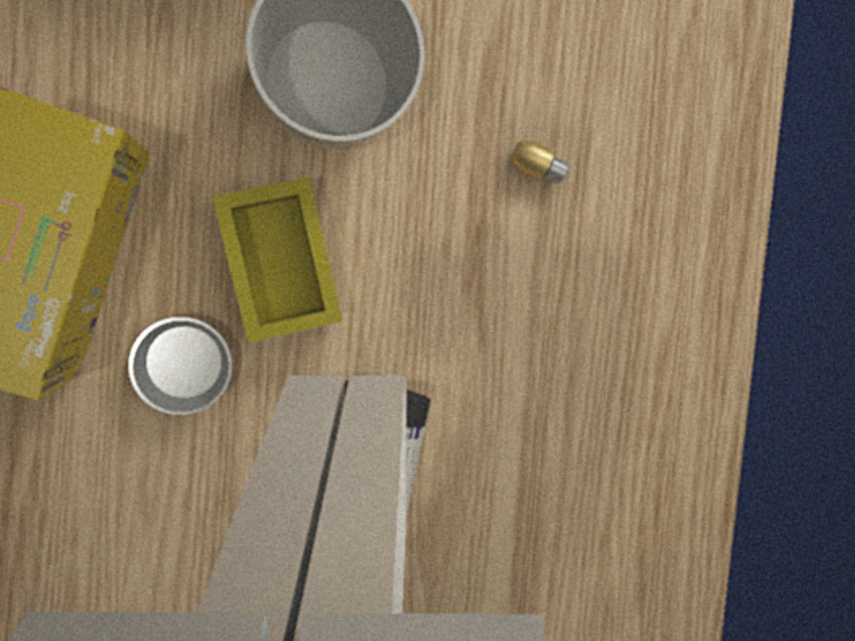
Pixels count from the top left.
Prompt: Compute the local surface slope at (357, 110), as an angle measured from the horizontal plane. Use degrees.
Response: 0

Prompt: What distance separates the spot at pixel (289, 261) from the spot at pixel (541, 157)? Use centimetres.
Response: 15.9

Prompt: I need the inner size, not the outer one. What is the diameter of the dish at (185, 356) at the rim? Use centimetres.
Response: 5.1

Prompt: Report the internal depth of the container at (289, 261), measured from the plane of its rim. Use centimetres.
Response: 2.7

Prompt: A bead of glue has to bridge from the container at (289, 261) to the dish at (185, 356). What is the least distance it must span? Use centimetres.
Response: 1.2

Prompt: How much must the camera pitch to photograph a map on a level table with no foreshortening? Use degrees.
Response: 12

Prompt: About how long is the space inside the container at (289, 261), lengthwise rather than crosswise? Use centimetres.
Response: 6.4

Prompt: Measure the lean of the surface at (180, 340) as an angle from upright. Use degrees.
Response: 90

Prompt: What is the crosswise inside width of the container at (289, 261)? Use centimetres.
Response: 3.6

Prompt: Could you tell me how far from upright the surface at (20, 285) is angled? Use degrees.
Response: 90

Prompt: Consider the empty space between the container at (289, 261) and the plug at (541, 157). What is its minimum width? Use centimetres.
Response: 12.1

